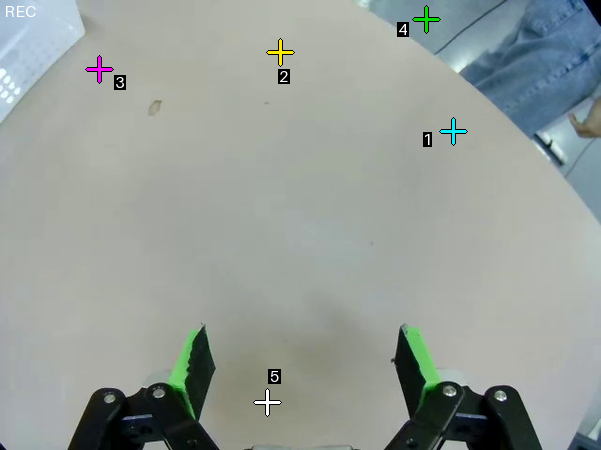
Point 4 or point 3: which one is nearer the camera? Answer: point 3
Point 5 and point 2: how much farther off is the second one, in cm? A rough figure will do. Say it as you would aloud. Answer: five centimetres
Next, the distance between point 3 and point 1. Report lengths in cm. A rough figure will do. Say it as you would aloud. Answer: thirty-five centimetres
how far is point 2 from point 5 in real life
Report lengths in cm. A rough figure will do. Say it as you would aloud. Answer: thirty centimetres
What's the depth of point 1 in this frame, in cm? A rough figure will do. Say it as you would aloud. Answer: thirty centimetres
